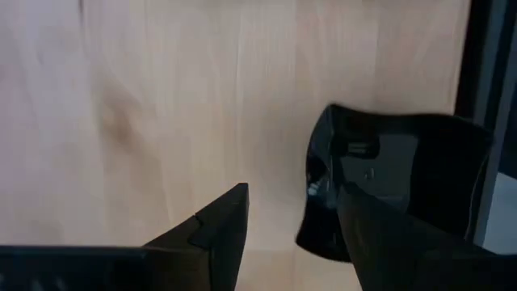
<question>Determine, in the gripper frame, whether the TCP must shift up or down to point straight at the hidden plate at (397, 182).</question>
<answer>down</answer>
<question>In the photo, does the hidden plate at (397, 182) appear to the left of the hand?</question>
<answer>no</answer>
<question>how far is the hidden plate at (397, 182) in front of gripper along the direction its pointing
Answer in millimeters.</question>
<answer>56</answer>
